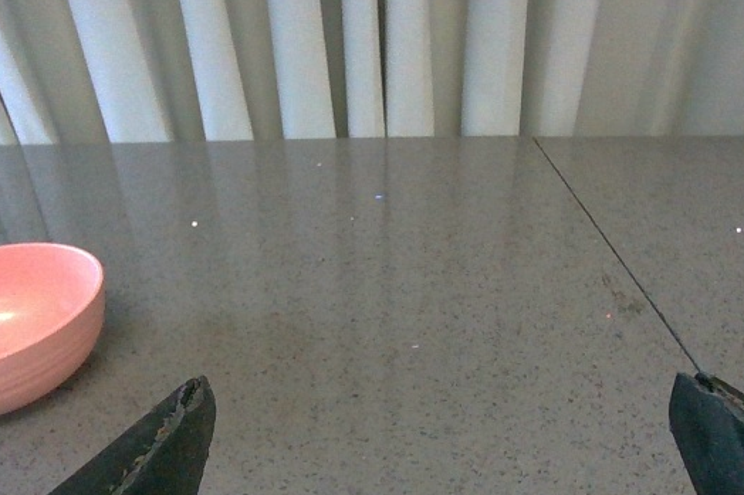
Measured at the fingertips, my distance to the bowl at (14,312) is 14.3 inches.
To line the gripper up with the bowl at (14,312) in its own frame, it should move 9.7 inches left and 5.6 inches down.
